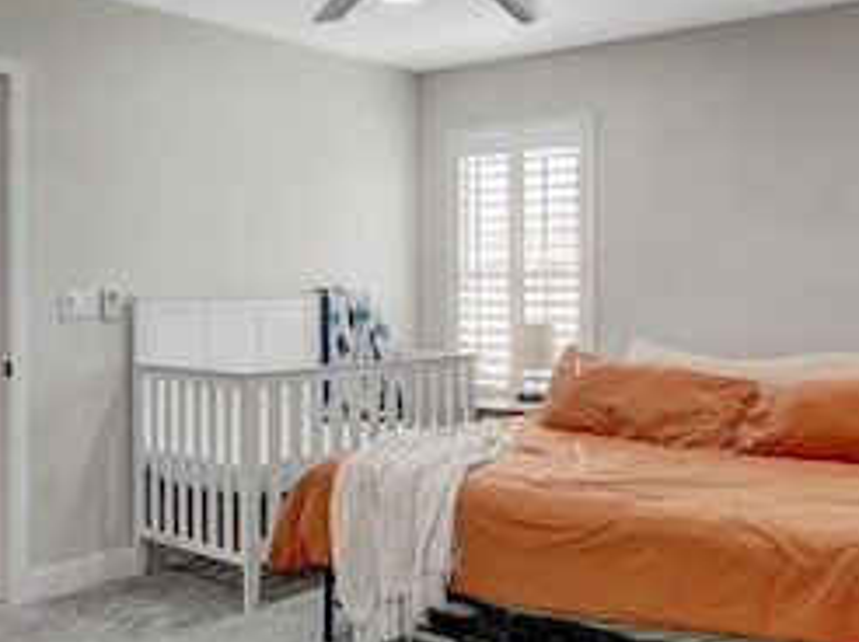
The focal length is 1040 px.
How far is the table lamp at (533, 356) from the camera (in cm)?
535.9
